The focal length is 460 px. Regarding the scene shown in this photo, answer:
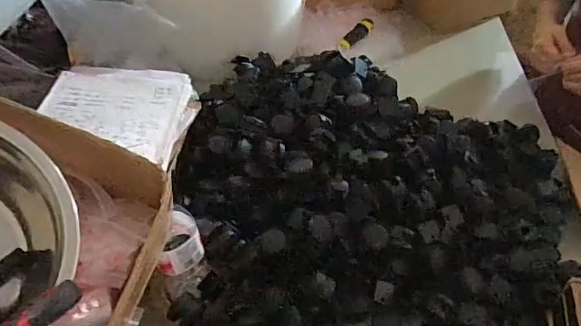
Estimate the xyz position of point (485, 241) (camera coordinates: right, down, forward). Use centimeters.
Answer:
(30.5, 12.3, 68.9)

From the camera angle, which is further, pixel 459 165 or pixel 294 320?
pixel 459 165

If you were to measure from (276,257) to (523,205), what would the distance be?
0.435 meters

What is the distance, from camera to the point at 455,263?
662 mm

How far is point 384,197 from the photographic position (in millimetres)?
695

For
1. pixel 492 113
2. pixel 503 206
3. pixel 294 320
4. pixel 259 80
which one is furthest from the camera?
pixel 492 113

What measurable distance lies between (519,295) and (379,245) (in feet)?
0.712

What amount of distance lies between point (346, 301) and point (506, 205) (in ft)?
1.050

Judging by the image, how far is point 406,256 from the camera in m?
0.666

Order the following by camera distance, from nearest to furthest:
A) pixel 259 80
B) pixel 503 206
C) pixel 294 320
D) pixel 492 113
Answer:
pixel 294 320, pixel 503 206, pixel 259 80, pixel 492 113

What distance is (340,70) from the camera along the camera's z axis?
860 mm

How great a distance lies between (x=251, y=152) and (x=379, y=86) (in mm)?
270

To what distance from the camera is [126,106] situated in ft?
2.652

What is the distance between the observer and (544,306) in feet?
2.078

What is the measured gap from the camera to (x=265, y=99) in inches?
33.31

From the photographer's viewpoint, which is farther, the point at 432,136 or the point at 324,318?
the point at 432,136

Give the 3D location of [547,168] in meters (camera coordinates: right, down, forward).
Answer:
(0.524, 0.011, 0.900)

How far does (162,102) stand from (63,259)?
1.598 ft

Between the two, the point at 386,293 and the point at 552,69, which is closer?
the point at 386,293

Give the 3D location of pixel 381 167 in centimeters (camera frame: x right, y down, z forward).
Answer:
(14.4, 0.7, 71.1)

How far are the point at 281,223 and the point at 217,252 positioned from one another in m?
0.097

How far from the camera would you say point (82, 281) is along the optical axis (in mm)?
406

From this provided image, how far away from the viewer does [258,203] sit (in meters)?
0.683
